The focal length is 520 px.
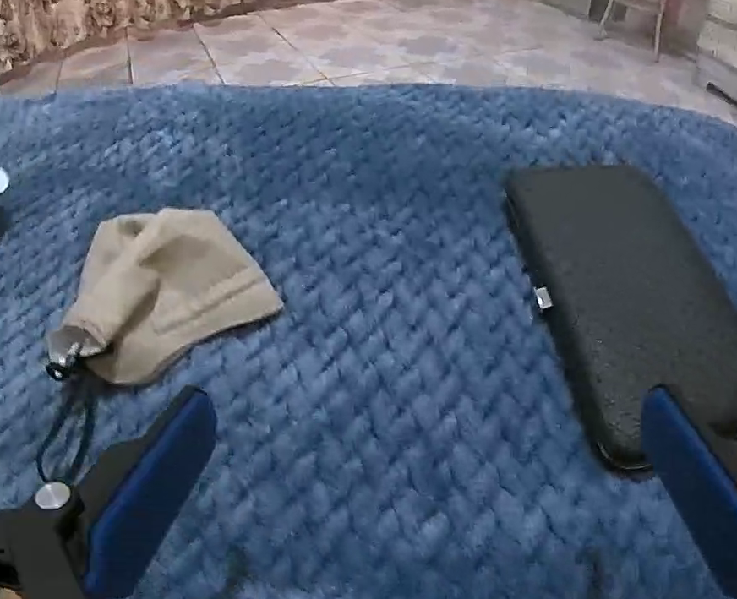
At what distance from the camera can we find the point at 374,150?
279 mm

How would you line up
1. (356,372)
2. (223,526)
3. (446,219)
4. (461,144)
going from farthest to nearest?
(461,144)
(446,219)
(356,372)
(223,526)

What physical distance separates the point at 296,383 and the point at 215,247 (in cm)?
6.8

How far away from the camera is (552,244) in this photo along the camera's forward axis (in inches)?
8.49

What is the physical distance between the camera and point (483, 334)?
0.660ft

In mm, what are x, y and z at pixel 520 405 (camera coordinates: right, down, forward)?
(54, 39, 180)

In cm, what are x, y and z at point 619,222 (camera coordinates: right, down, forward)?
(11.7, -3.4, 22.0)

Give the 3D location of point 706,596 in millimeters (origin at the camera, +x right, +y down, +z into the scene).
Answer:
(103, 101, 121)

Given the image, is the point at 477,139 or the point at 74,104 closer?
the point at 477,139

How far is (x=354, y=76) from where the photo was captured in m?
1.580

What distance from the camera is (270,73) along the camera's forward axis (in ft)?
5.245

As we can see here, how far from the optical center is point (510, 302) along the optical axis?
0.213m

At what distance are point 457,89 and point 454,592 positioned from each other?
29.9 centimetres

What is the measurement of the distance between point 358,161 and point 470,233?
7.6 cm

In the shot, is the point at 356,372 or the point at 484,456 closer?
the point at 484,456

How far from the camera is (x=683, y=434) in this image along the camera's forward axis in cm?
8.3

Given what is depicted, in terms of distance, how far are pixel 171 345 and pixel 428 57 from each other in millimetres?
1768

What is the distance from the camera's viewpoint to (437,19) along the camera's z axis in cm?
200.7

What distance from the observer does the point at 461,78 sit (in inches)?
61.85

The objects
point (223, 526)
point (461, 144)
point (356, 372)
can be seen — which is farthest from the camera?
point (461, 144)

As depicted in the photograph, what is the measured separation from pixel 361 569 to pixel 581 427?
0.091m

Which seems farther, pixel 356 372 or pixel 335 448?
pixel 356 372
